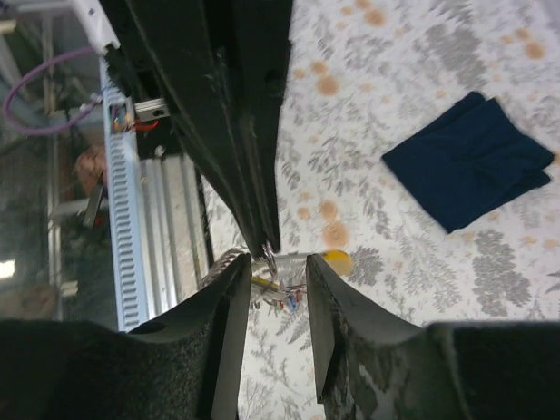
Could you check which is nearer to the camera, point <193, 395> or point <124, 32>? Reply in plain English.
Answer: Point <193, 395> and point <124, 32> differ in depth, and the closer of them is point <193, 395>.
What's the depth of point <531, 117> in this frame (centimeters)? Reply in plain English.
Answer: Point <531, 117> has a depth from the camera of 60.9 cm.
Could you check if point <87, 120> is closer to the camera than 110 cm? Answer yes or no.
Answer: yes
